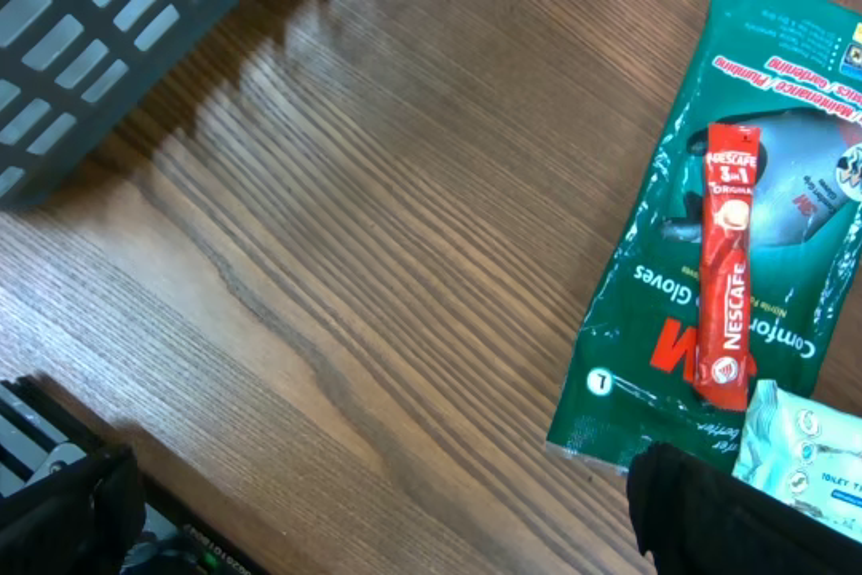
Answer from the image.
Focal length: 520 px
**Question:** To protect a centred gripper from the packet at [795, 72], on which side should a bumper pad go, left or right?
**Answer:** right

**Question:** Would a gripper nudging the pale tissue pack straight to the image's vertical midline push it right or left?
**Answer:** left

